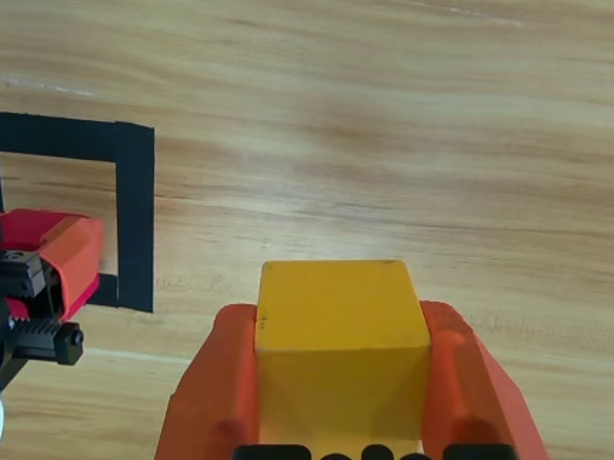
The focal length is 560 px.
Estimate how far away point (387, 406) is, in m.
0.132
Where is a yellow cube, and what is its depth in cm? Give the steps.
Position in the image: (344, 345)
Endpoints: (257, 360), (429, 360)
Apparent span = 429 − 257 = 172 px
Physical span ≈ 3.8 cm
Depth = focal length × physical span ÷ apparent span = 560 × 3.8 ÷ 172 = 12.4 cm
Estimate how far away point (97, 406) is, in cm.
34.4
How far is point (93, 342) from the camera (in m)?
0.327
